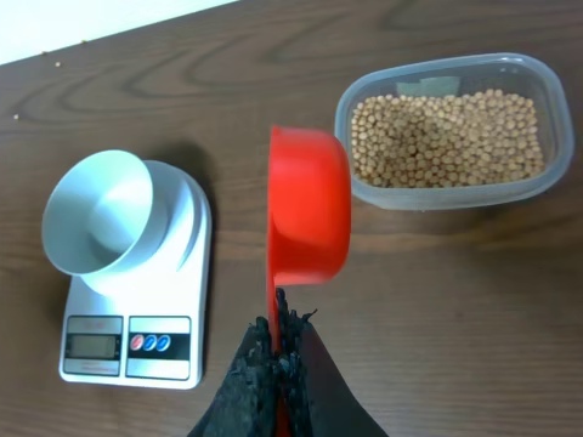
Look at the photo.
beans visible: yes
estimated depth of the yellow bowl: not in frame
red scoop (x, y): x=310, y=200
